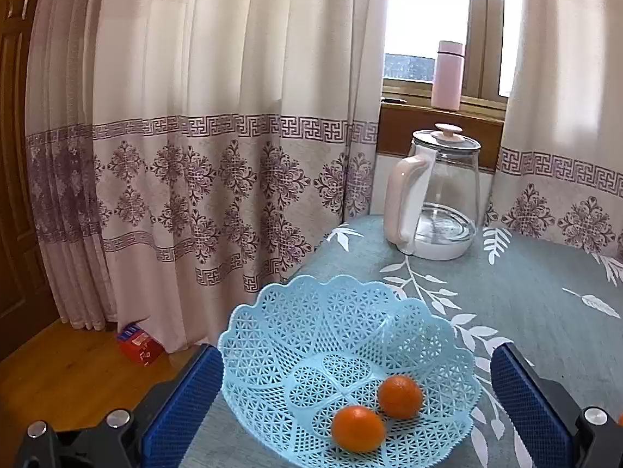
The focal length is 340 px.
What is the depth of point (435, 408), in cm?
26.4
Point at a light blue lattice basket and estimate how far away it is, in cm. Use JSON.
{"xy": [316, 347], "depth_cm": 32.3}
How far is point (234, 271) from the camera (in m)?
0.88
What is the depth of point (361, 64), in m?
0.63
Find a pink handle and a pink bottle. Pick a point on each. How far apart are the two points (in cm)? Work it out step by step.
Pink handle: pixel (404, 172), depth ≈ 44.5 cm
Pink bottle: pixel (449, 57), depth ≈ 61.0 cm
Difference across the image ≈ 33.8 cm
Depth difference = 61.0 - 44.5 = 16.5 cm
Distance = √(difference across the image² + depth difference²) = √(33.8² + 16.5²) = 37.6 cm
